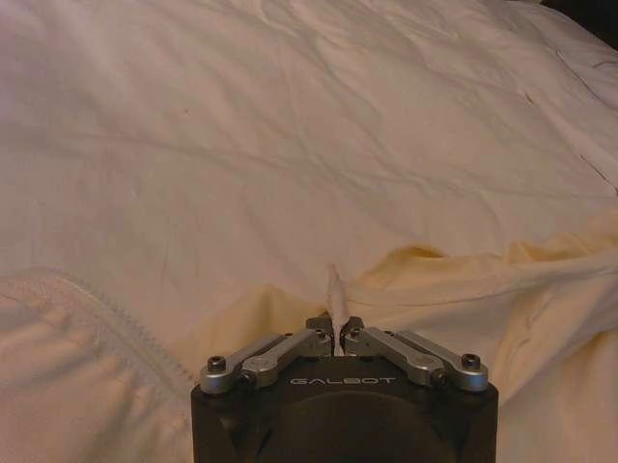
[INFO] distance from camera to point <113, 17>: 36.9 cm.
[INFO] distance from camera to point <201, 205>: 27.7 cm.
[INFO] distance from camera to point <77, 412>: 16.4 cm.
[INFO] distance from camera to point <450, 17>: 106.5 cm.
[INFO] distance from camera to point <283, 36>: 49.2 cm.
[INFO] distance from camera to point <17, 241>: 20.3 cm.
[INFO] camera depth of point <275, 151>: 35.6 cm.
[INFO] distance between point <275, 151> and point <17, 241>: 21.4 cm.
